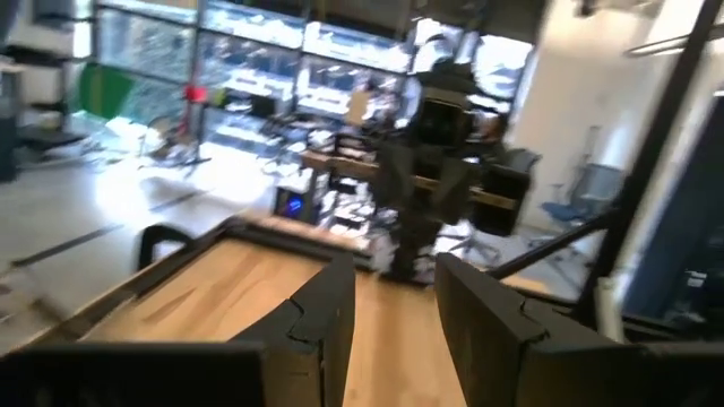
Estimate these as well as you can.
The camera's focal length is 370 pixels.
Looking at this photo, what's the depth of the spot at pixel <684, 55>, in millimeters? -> 585 mm.
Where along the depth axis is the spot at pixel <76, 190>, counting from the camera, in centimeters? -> 285.3 cm.
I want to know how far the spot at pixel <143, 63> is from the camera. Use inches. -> 157.6 in.
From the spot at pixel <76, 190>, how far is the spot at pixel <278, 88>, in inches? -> 83.1 in.
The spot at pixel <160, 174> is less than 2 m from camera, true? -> No.
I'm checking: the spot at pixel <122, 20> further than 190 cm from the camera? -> Yes.
